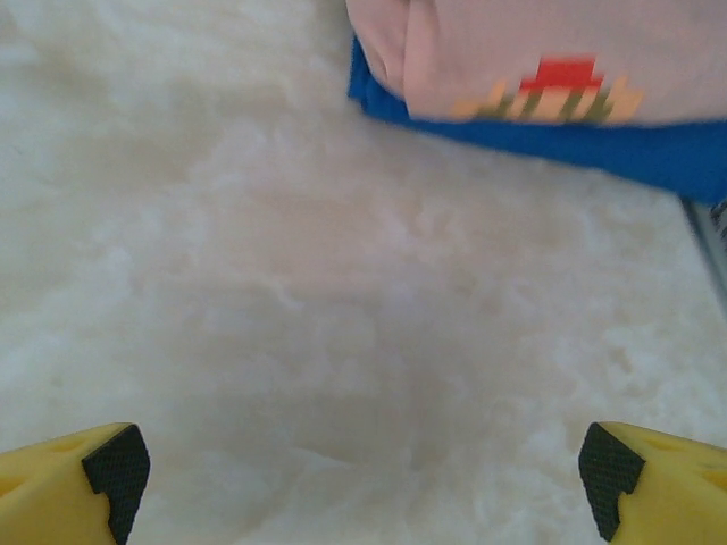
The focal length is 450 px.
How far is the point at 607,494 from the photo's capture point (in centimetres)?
8.6

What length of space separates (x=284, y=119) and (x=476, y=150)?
4.07 inches

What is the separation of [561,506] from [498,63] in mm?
179

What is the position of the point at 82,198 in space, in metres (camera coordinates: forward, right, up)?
(0.174, -0.111, 0.031)

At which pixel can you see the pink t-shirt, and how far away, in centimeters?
[545, 51], 18.5 centimeters

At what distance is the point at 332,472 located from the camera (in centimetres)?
15.6

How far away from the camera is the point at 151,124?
7.74 inches

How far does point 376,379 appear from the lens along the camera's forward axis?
17.5cm

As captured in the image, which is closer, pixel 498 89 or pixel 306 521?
pixel 306 521

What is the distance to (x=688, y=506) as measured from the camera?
65 millimetres

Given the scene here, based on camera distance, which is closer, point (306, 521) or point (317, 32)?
point (306, 521)

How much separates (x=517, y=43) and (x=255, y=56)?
130 mm

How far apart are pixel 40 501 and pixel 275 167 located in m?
0.162

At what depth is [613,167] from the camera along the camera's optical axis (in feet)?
0.800

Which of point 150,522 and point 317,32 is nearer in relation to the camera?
point 150,522

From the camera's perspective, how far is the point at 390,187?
217mm

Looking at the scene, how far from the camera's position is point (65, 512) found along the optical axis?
0.229 ft

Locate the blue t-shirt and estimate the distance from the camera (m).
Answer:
(636, 153), 0.238 m

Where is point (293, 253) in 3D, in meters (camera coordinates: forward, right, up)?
(0.188, -0.029, 0.010)
